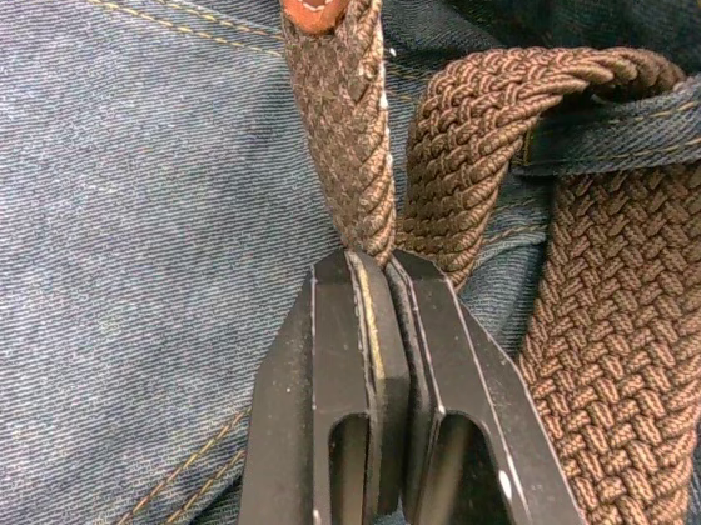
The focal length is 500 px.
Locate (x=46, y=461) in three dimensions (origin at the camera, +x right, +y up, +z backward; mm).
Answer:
(-57, -38, -90)

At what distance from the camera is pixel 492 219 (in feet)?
0.358

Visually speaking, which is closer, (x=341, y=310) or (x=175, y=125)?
(x=341, y=310)

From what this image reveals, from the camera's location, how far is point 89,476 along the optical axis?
0.300 ft

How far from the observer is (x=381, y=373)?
0.206ft

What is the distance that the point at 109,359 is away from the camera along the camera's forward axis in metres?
0.099

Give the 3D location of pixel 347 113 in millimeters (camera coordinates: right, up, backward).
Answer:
(-1, 24, -78)

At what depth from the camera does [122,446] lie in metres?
0.094

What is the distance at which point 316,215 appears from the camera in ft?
0.388

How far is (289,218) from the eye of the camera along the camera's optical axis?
11.8 centimetres

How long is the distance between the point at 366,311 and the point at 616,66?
0.060 metres

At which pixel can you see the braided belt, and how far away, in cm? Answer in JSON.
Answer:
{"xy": [346, 126], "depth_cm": 7.9}

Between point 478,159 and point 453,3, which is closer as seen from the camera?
point 478,159

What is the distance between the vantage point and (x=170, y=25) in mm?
126

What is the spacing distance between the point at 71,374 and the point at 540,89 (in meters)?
0.103

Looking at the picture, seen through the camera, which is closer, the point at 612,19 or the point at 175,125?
the point at 612,19

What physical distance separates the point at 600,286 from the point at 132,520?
0.324 feet

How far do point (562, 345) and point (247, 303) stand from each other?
66mm
